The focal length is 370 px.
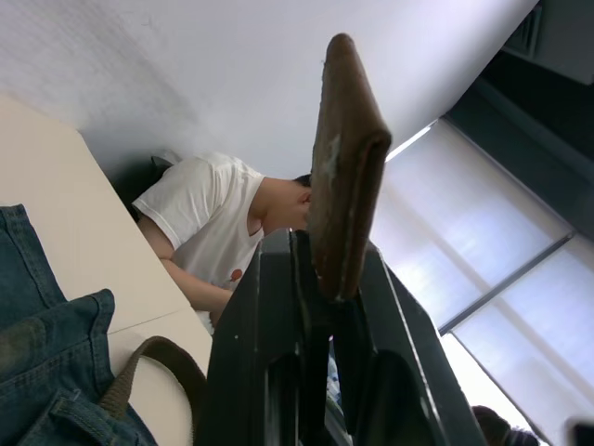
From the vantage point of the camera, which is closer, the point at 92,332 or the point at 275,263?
the point at 275,263

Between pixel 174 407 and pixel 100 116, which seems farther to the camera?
pixel 100 116

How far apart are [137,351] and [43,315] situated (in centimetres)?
9.9

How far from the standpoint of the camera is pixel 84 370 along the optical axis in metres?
0.309

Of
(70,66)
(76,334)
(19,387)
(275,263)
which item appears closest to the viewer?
(275,263)

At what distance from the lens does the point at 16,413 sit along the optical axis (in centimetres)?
23.5

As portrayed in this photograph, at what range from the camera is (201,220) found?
2.861 feet

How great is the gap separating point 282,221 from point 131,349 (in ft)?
1.913

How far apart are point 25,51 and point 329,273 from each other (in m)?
0.664

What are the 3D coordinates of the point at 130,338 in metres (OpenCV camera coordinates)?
(-0.188, 0.134, 0.419)

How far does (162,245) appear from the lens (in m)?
0.812

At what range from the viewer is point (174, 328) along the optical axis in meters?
0.532

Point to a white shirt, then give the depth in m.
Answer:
(208, 224), 0.911 m

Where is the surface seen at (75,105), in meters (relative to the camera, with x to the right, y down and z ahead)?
(-0.399, -0.213, 0.665)

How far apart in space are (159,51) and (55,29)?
0.182 metres

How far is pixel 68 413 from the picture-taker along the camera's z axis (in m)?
0.259

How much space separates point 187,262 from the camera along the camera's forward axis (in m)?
0.926

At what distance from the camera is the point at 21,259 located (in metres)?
0.341
